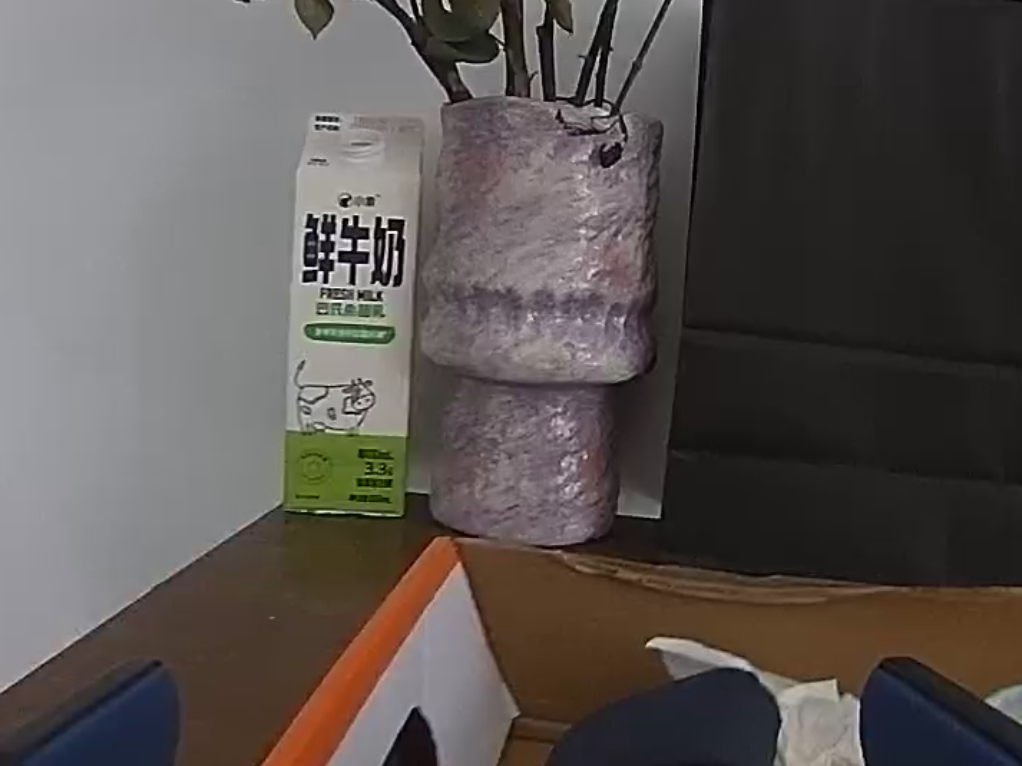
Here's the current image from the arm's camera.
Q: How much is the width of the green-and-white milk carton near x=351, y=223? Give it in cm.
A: About 7.1 centimetres.
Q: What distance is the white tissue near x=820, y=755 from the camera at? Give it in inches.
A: Close to 12.4 inches.
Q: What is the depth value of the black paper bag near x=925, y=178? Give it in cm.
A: About 53.1 centimetres from the camera.
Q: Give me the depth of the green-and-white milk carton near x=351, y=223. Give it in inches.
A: It's 23.6 inches away.
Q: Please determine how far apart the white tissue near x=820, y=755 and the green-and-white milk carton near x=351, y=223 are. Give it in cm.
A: roughly 40.2 centimetres
